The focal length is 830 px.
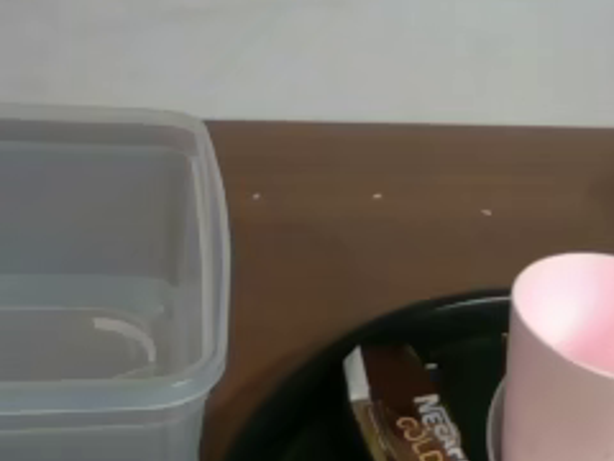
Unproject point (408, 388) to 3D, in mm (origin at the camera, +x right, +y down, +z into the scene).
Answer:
(42, 64, 338)

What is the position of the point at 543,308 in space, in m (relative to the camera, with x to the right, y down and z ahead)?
(0.090, 0.030, 0.310)

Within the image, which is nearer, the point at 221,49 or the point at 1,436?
the point at 1,436

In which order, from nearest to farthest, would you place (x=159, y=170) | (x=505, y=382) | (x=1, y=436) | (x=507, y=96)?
(x=1, y=436) < (x=505, y=382) < (x=159, y=170) < (x=507, y=96)

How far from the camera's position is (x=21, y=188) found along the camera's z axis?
14.60 inches

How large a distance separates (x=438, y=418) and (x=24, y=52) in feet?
1.338

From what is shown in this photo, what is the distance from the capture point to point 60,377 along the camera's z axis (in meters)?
0.360

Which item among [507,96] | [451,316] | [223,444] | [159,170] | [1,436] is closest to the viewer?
[1,436]

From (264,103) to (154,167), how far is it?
27.6 centimetres

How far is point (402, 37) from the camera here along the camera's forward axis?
624 mm

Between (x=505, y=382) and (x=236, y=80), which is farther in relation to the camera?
(x=236, y=80)

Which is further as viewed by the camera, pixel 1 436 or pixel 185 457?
pixel 185 457

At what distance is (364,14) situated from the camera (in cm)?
61.1

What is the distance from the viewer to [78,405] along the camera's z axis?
20.6 cm

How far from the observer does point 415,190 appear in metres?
0.557

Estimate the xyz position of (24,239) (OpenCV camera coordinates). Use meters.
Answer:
(-0.129, 0.004, 0.389)

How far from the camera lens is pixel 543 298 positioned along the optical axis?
30.7 cm

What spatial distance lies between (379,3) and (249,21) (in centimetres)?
9.7

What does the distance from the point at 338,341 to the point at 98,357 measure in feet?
0.351

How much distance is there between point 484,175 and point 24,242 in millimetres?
328

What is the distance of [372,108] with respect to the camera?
65.0cm

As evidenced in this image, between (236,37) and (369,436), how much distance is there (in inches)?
14.28

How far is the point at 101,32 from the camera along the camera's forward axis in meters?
0.586
